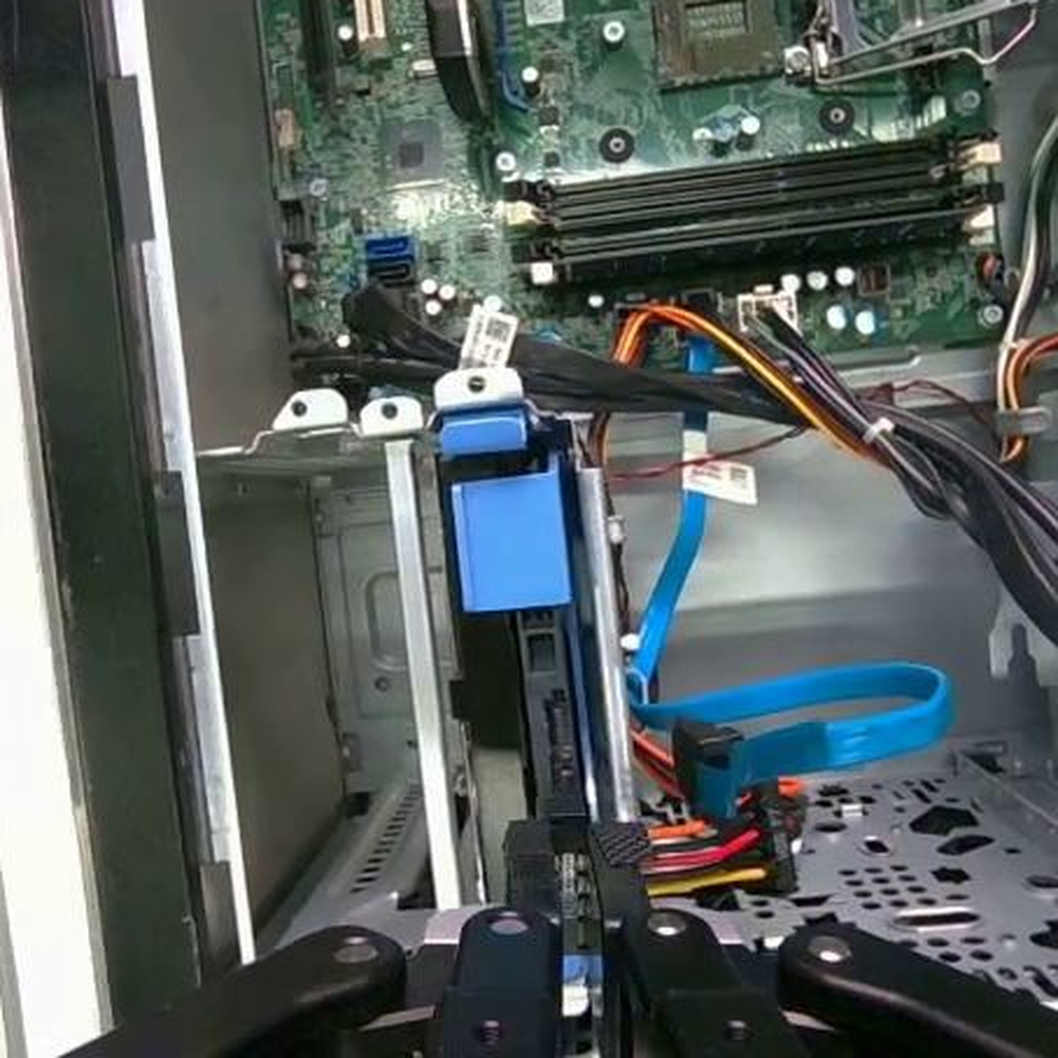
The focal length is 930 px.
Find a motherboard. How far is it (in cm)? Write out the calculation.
Location: (555, 131)
Edges: (273, 145), (996, 145)
Apparent size = 996 − 273 = 723 px
Physical size ≈ 24.2 cm
Depth = focal length × physical size / apparent size = 930 × 24.2 / 723 = 31.1 cm
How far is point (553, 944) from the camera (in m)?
0.11
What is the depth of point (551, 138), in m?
0.32
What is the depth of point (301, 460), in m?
0.23
